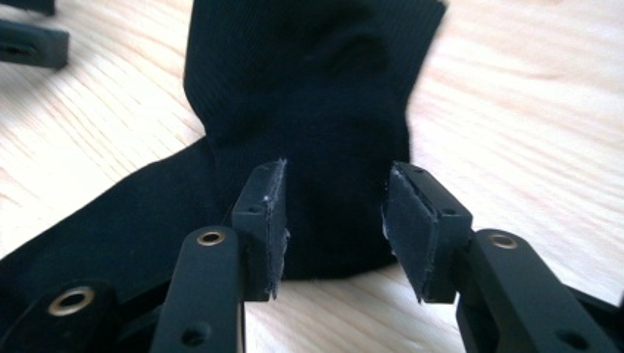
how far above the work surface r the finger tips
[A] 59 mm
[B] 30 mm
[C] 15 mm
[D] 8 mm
[B] 30 mm
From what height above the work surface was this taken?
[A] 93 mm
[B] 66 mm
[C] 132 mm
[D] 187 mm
[C] 132 mm
